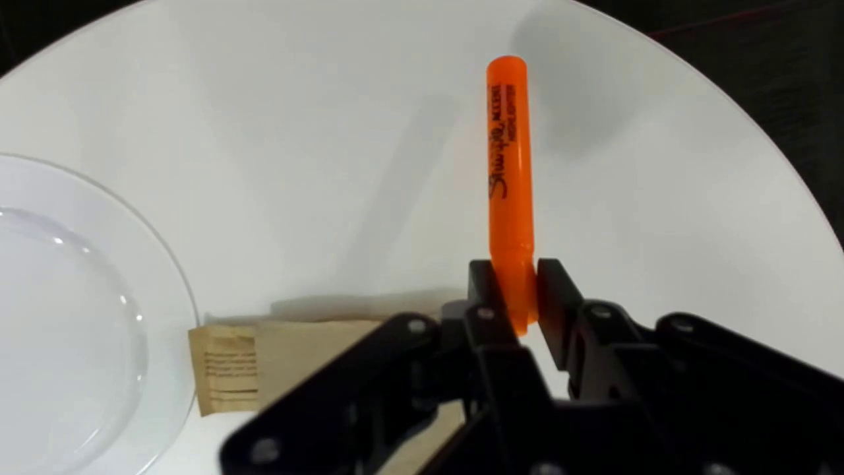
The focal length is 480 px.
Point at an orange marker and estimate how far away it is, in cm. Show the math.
Location: (508, 126)
Edge pixels: (489, 196), (532, 195)
Size in pixels = sqrt((532 - 489)^2 + (196 - 195)^2) = 43 px
True size ≈ 1.6 cm
Depth = focal length * true size / size in pixels = 480 * 1.6 / 43 = 17.9 cm
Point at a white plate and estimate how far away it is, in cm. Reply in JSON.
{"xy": [97, 314], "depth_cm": 23.9}
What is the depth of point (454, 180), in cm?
25.7
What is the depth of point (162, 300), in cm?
24.4
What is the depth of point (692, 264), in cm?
27.9
